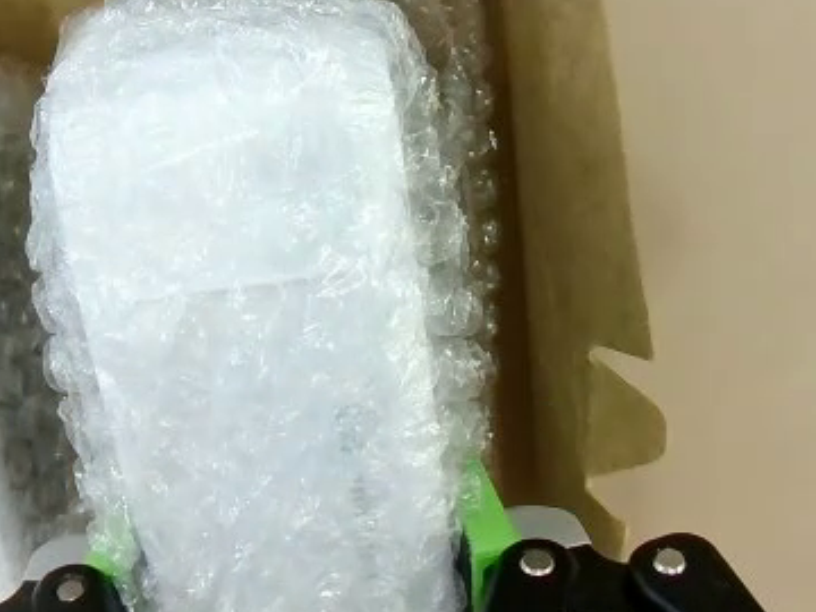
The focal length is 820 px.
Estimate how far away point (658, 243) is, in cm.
19.9
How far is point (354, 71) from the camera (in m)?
0.101
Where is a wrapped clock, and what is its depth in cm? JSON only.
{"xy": [230, 338], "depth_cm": 10.5}
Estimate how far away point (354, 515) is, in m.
0.110
